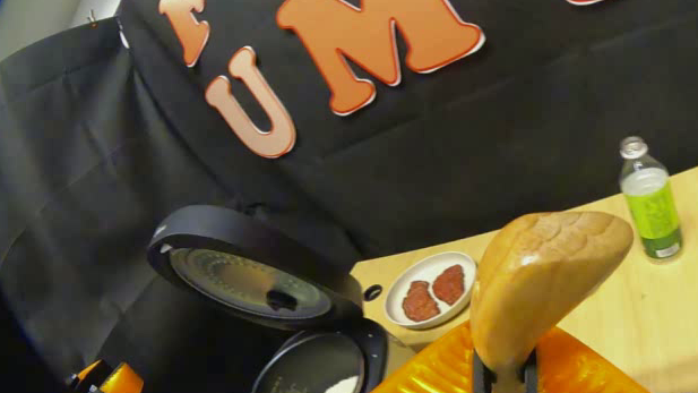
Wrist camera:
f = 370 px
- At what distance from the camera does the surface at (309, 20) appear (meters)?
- I'd estimate 0.65 m.
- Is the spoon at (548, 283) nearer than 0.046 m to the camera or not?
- no
